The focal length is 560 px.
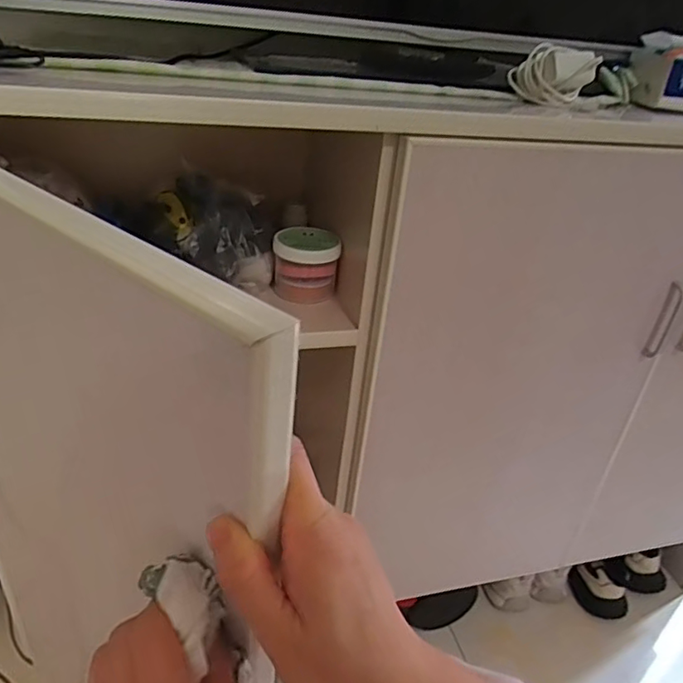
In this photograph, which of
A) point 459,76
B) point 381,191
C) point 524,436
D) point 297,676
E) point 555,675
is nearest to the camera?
point 297,676

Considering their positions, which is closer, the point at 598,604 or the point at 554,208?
the point at 554,208

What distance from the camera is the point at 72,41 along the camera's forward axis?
2.110ft

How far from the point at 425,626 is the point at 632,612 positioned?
15.95 inches

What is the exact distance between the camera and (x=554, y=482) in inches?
30.94

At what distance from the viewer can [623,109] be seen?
66.3 centimetres

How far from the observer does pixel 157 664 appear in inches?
8.86

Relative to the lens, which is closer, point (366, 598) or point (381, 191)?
point (366, 598)

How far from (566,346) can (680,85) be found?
320 millimetres

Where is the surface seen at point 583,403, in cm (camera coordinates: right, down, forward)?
(30.7, 7.9, 71.1)

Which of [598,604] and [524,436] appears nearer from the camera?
[524,436]

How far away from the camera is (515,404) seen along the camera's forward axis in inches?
27.73

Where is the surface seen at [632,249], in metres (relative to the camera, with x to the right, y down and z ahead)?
(0.307, -0.098, 0.591)

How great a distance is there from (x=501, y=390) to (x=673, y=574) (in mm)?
746

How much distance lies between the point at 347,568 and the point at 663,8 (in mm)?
854

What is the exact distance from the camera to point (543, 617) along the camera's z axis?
1.056m

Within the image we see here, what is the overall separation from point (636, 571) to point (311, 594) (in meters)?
1.113

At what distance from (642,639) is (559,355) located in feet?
2.237

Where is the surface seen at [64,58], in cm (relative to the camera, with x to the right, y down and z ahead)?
(-24.3, -24.8, 48.9)

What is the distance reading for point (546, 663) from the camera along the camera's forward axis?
103.0cm

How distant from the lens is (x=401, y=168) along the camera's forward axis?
0.497m

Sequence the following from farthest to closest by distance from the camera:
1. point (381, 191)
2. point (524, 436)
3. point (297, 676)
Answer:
point (524, 436) > point (381, 191) > point (297, 676)

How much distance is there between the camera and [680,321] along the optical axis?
664 millimetres
